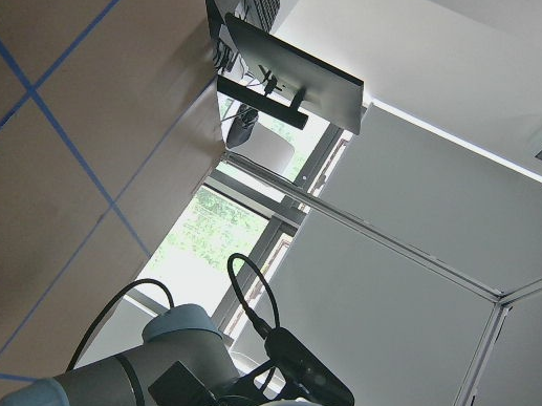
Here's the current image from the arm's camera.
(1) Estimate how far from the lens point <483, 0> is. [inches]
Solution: 86.8 in.
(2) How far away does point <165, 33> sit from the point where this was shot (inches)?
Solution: 34.7 in.
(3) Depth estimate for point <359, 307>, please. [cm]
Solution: 245.0 cm.
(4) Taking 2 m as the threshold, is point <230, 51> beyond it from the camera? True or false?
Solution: False.
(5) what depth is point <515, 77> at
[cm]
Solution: 233.2 cm.
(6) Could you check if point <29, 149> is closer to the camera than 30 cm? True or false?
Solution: False.
